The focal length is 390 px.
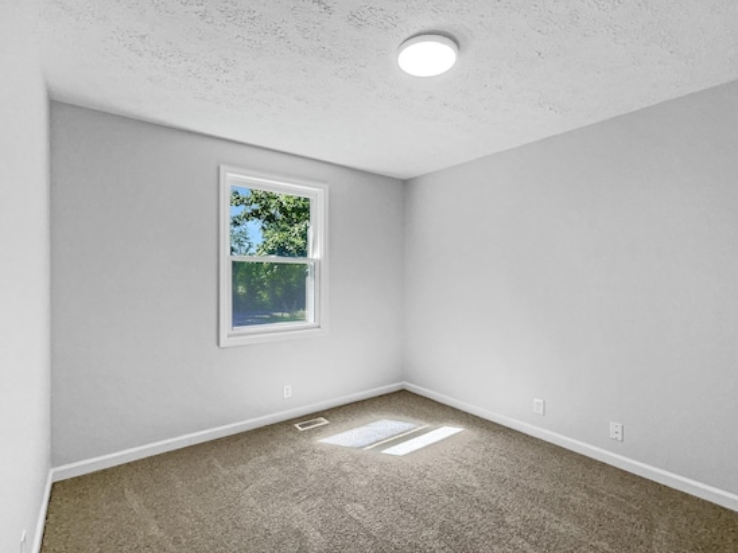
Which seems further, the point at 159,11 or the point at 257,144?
the point at 257,144

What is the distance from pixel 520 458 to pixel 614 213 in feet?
6.50

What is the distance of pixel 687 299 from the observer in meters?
2.63

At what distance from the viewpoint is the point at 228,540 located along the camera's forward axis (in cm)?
202

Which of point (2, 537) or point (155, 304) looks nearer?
point (2, 537)

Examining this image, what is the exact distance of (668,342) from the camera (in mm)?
2702

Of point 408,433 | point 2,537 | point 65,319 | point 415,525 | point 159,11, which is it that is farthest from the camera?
point 408,433

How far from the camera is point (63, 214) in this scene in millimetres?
2600

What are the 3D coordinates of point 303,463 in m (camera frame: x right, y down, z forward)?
(-0.49, 1.39, 2.87)

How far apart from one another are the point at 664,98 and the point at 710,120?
12.0 inches

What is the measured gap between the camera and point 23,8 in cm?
157

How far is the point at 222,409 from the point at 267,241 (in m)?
1.57

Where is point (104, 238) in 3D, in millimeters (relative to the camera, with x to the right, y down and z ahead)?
(-1897, -268, 2753)

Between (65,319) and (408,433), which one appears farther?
(408,433)

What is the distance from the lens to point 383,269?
4.52 metres

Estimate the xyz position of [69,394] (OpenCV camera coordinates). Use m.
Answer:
(-2.05, 0.81, 2.61)

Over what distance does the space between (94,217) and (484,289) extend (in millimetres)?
3320

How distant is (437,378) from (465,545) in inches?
92.6

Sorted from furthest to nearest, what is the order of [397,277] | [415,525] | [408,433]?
[397,277], [408,433], [415,525]

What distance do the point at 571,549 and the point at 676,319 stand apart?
64.7 inches

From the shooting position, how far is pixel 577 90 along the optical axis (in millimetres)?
2555

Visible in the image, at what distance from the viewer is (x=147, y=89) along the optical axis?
8.12 ft

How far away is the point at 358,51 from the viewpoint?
2.09 metres
